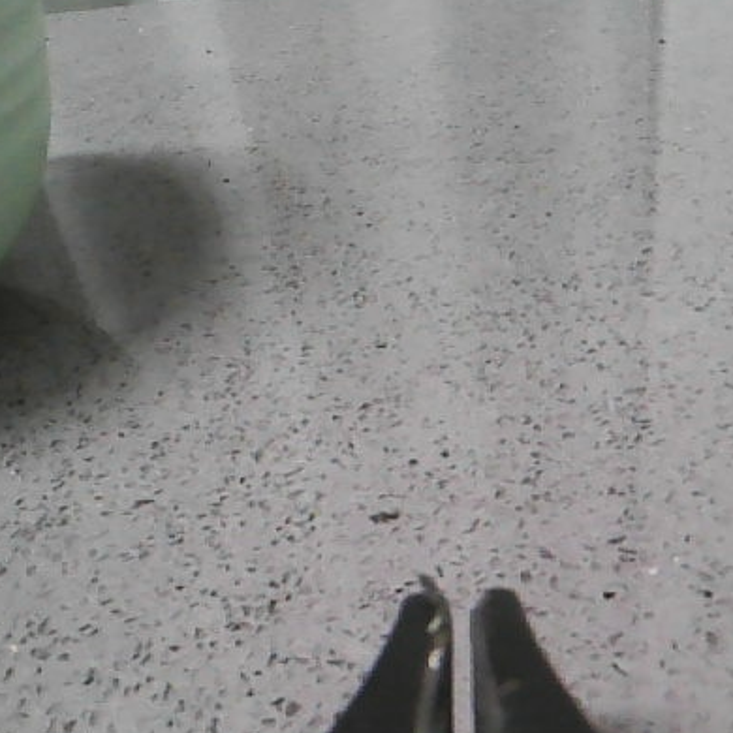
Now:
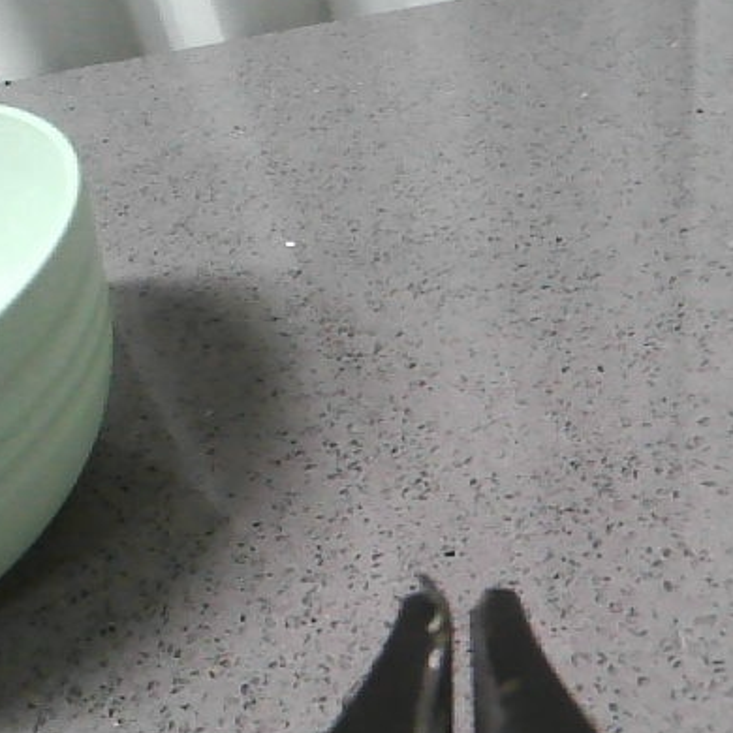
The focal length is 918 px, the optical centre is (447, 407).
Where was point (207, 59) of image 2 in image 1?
[188, 7]
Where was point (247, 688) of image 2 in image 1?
[156, 445]
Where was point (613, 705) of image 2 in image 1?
[536, 454]
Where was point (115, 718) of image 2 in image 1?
[14, 467]
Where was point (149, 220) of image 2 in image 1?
[111, 114]
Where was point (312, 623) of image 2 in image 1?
[232, 396]
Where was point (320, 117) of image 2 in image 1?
[292, 45]
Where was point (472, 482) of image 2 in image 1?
[410, 295]
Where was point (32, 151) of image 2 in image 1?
out of view
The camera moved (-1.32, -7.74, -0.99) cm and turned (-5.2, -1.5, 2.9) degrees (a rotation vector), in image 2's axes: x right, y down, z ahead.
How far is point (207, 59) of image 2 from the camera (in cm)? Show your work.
Match in image 1: (188, 7)
Lens distortion: small
Corrected for the turn = (188, 7) rotated by (5.2, 1.5, -2.9) degrees = (180, -79)
Parallax in y = -79 - 59 = -138 px
Pixels from centre = -79 - 407 = -486 px
Depth = (focal length · move down - pixels from centre · move ahead) / parallax = (918 · (-7.74) - (-486) · (-0.99)) / (-138) = (-7105.32 - 481.14) / (-138) = -7586.46 / (-138) = 55.0 cm
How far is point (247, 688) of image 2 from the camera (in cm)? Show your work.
Match in image 1: (156, 445)
Lens distortion: small
Corrected for the turn = (156, 445) rotated by (5.2, 1.5, -2.9) degrees = (183, 376)
Parallax in y = 376 - 688 = -312 px
Pixels from centre = 376 - 407 = -31 px
Depth = (focal length · move down - pixels from centre · move ahead) / parallax = (918 · (-7.74) - (-31) · (-0.99)) / (-312) = (-7105.32 - 30.69) / (-312) = -7136.01 / (-312) = 22.9 cm
